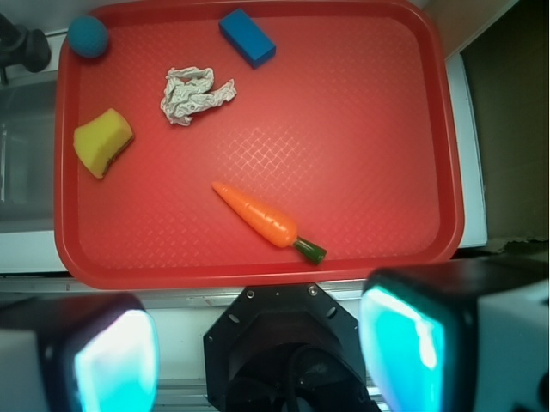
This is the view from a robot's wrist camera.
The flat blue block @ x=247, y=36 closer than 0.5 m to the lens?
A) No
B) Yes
B) Yes
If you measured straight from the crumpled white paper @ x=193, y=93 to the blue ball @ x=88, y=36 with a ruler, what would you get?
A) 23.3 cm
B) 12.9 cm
B) 12.9 cm
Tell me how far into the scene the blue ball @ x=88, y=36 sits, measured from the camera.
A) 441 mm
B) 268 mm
B) 268 mm
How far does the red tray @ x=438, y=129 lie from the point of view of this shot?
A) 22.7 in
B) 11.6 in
B) 11.6 in
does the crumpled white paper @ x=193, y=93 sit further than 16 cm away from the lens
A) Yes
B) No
A) Yes
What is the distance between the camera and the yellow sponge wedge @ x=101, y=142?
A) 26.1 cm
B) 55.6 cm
A) 26.1 cm
